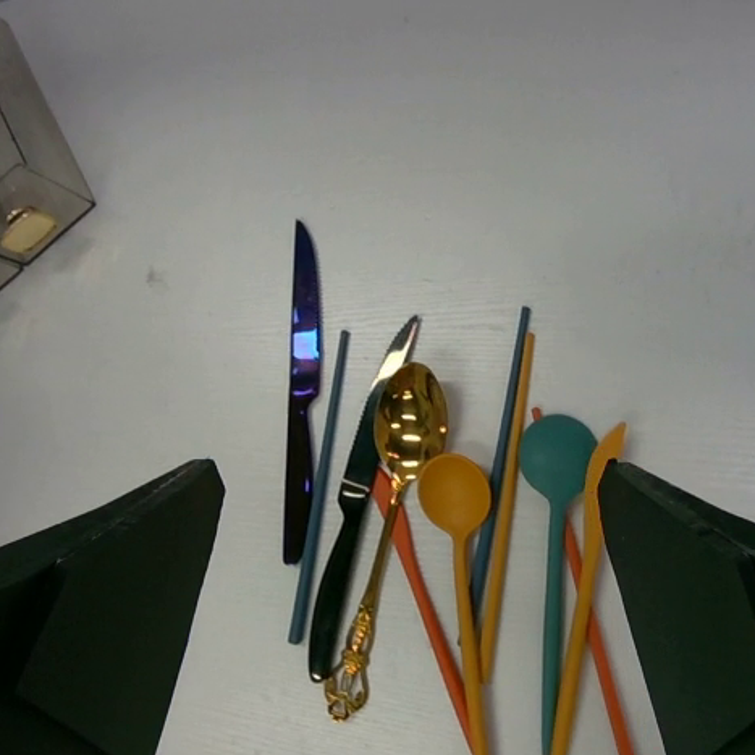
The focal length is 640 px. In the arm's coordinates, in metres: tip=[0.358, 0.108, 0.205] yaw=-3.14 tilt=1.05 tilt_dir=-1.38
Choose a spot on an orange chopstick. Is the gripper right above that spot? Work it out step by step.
Orange chopstick: at (607, 678)
Going straight down, the gripper lands at: (526, 484)
Error right in the image ≈ 0.035 m
Error up in the image ≈ -0.094 m
Image right, in the arm's axes = (cos(yaw), sin(yaw)) = (cos(-3.14), sin(-3.14)) = (-1.000, -0.002)
Image up, in the arm's axes = (-sin(yaw), cos(yaw)) = (0.002, -1.000)
Move = error right * image right + error up * image up = 0.035 * (-1.000, -0.002) + (-0.094) * (0.002, -1.000) = (-0.035, 0.094) m
New position = tip + move = (0.358, 0.108) + (-0.035, 0.094) = (0.323, 0.202) m
Distance to move = sqrt((-0.035)^2 + 0.094^2) = 0.100 m
Lined up (within 0.02 m)? 0.100 >= 0.02, so no
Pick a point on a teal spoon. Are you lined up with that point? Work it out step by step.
Teal spoon: at (556, 448)
Going straight down, the gripper lands at: (526, 484)
Error right in the image ≈ 0.016 m
Error up in the image ≈ 0.018 m
Image right, in the arm's axes = (cos(yaw), sin(yaw)) = (cos(-3.14), sin(-3.14)) = (-1.000, -0.002)
Image up, in the arm's axes = (-sin(yaw), cos(yaw)) = (0.002, -1.000)
Move = error right * image right + error up * image up = 0.016 * (-1.000, -0.002) + 0.018 * (0.002, -1.000) = (-0.016, -0.018) m
New position = tip + move = (0.358, 0.108) + (-0.016, -0.018) = (0.342, 0.090) m
Distance to move = sqrt((-0.016)^2 + (-0.018)^2) = 0.024 m
Lined up (within 0.02 m)? 0.024 >= 0.02, so no
